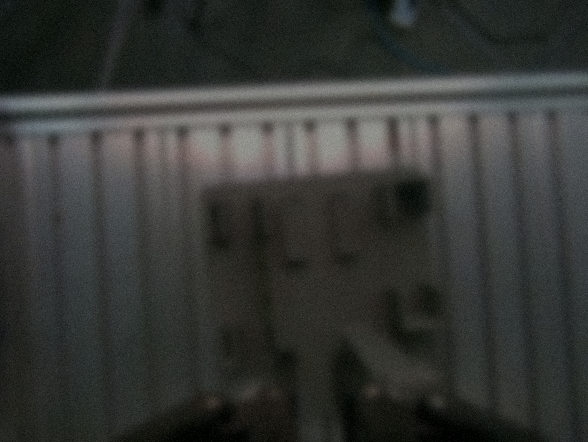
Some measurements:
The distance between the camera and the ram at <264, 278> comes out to 322 millimeters.
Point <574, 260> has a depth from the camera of 348 millimeters.
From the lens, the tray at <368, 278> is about 333 millimeters away.
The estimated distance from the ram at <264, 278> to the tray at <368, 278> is 95 millimeters.
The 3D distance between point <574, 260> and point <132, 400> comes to 437 millimeters.
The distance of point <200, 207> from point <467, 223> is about 253 millimeters.
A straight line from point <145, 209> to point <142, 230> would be 20 millimeters long.
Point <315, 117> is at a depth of 343 millimeters.
